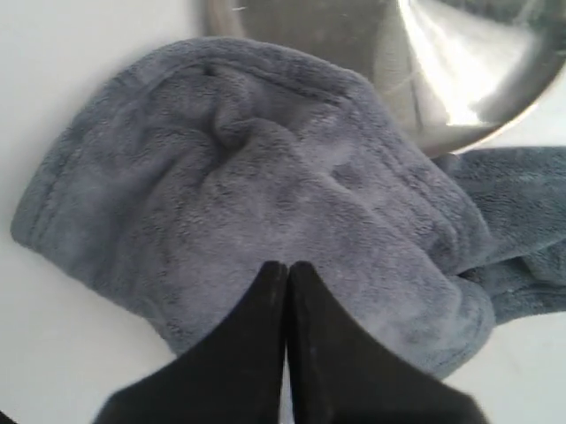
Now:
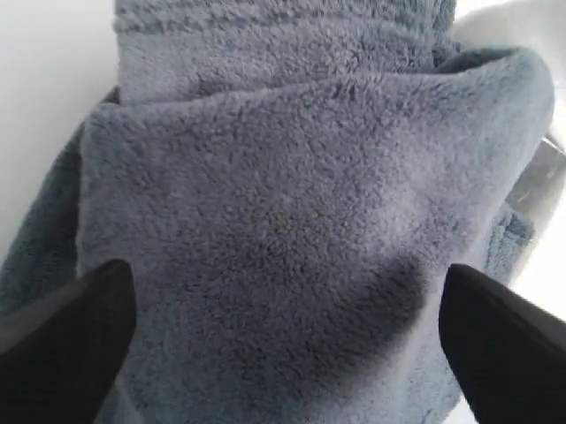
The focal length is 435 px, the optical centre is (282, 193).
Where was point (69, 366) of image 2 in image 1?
on the gripper
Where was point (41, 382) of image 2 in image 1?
on the gripper
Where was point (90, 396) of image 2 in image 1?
on the gripper
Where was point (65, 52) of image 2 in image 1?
out of view
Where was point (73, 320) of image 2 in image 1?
on the gripper
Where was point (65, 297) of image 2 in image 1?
on the gripper
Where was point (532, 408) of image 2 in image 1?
on the gripper
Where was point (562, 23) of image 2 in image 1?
out of view
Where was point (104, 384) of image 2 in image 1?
on the gripper
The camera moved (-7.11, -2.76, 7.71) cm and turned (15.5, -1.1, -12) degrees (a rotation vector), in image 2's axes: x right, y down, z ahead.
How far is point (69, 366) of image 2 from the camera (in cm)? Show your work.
Same point in image 1: it moves with the camera, so can't triangulate
Depth ≈ 8.9 cm
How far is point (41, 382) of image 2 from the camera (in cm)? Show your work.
Same point in image 1: it moves with the camera, so can't triangulate
Depth ≈ 7.9 cm
